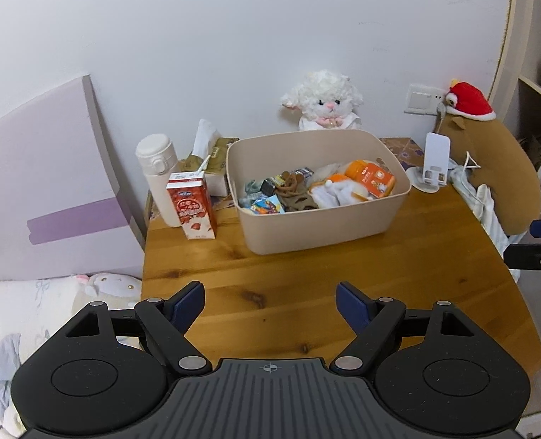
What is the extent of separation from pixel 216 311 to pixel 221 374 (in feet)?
1.191

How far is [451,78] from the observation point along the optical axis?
1.889 ft

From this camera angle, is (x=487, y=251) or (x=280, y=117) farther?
(x=280, y=117)

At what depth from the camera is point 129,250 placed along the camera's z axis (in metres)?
0.658

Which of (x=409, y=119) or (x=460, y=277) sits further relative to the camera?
(x=409, y=119)

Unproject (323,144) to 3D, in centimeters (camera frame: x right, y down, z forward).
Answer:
(11.2, -15.9, 52.7)

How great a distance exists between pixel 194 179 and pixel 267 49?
0.347m

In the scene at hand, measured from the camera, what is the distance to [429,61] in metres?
0.537

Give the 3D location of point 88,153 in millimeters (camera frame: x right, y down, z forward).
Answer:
(-407, -149, 469)

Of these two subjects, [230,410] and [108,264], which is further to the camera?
[108,264]

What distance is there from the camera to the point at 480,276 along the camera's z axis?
0.392 metres

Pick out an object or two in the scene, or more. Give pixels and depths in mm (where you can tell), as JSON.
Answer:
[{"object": "tissue box", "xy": [215, 160], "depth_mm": 527}, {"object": "orange bottle", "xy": [372, 176], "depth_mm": 413}, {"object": "white plush toy", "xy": [334, 194], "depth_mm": 419}, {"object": "white flask", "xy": [158, 175], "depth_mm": 397}, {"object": "white phone stand", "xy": [433, 164], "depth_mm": 517}, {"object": "brown plush", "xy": [495, 167]}]

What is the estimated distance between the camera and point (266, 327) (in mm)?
376

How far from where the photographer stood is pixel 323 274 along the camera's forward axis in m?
0.433

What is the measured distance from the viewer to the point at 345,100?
0.510 m

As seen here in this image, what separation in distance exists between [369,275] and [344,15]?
56.8 cm

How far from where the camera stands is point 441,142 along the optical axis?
1.646ft

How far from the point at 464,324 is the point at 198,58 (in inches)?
23.83
